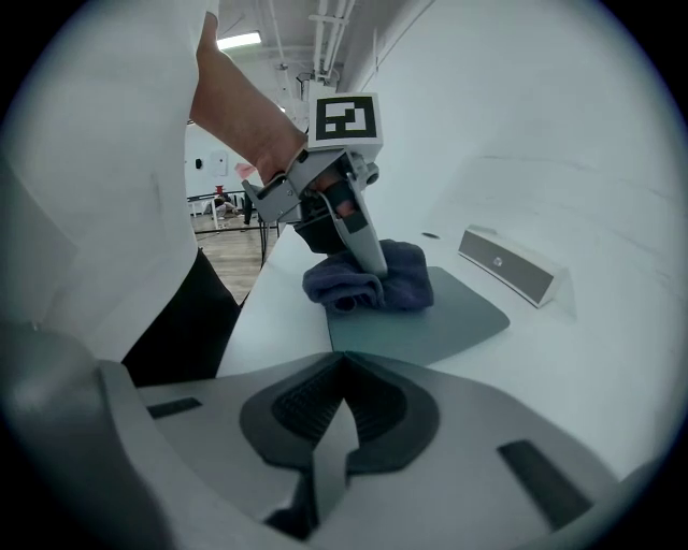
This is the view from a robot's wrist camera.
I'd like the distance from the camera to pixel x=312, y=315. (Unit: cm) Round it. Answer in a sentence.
Pixel x=312, y=315 is at a depth of 16 centimetres.
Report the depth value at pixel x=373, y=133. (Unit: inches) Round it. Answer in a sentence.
Measured from the camera, pixel x=373, y=133 is 4 inches away.
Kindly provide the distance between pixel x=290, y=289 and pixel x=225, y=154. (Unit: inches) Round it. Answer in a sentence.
distance from pixel x=290, y=289 to pixel x=225, y=154 is roughly 75 inches
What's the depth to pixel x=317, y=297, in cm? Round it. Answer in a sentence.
Pixel x=317, y=297 has a depth from the camera of 16 centimetres.
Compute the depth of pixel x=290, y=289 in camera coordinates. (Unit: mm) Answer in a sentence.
The z-distance from the camera to pixel x=290, y=289 is 199 millimetres.
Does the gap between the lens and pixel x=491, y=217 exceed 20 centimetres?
yes
